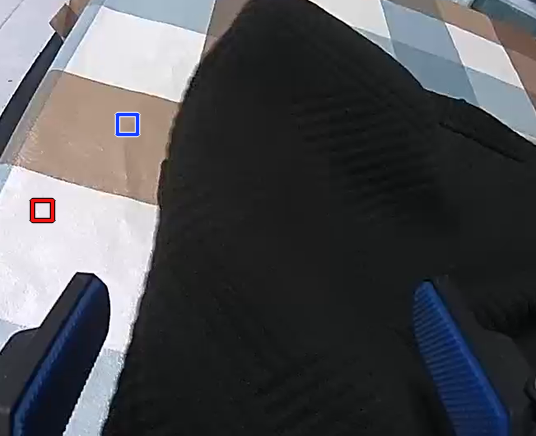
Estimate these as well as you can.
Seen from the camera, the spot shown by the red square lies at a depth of 21 cm.
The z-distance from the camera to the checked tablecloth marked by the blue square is 25 cm.
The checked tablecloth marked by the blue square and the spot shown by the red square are 7 cm apart.
